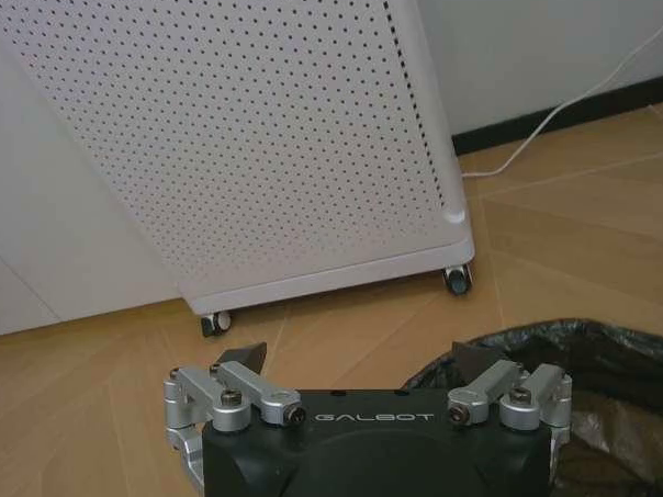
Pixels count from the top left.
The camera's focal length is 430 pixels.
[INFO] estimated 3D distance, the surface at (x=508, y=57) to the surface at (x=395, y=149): 0.590m
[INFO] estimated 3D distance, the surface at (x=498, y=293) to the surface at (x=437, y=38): 0.637m
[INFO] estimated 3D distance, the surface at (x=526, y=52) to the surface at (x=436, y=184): 0.579m
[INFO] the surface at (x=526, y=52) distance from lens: 0.975m
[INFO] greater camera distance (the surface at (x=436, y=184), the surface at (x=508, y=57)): the surface at (x=508, y=57)
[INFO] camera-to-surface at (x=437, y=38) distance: 0.996m
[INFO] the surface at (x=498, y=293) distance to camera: 0.693m
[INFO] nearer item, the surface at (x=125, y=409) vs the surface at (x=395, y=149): the surface at (x=395, y=149)
